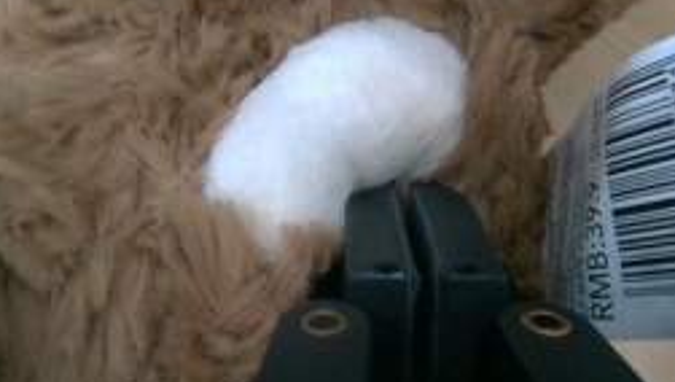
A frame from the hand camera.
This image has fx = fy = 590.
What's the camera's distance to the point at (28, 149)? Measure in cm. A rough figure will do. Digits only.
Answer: 12
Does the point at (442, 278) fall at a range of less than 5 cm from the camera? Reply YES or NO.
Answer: NO.
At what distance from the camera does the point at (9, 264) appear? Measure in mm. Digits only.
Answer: 114
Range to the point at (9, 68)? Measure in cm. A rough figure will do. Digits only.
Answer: 12
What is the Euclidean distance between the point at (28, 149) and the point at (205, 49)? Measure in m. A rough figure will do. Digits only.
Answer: 0.04
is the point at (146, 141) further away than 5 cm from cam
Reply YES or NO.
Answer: YES.
